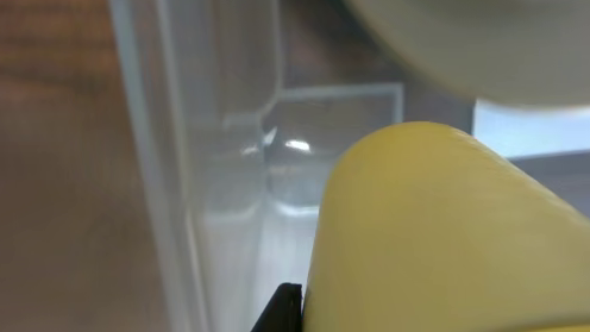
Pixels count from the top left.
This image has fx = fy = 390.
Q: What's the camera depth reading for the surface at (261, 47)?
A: Roughly 19.1 centimetres.
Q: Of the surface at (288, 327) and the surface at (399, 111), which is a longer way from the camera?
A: The surface at (399, 111) is further.
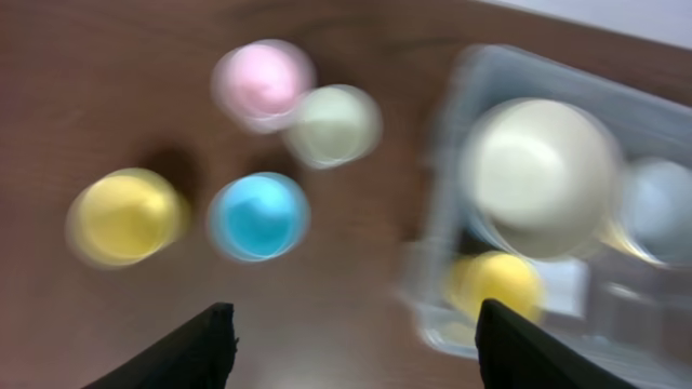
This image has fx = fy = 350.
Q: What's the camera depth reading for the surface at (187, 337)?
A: Roughly 7.4 centimetres.
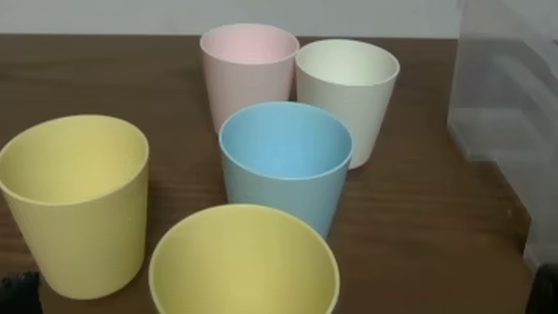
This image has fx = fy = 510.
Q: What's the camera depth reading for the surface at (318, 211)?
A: Roughly 28.8 centimetres.
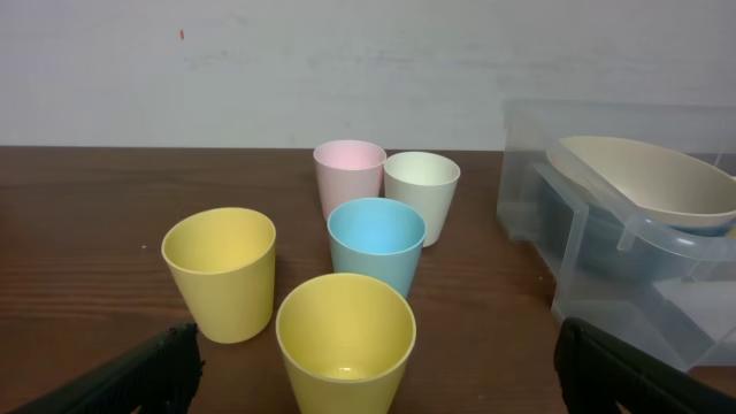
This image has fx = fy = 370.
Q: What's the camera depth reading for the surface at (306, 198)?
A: Roughly 47.5 centimetres.
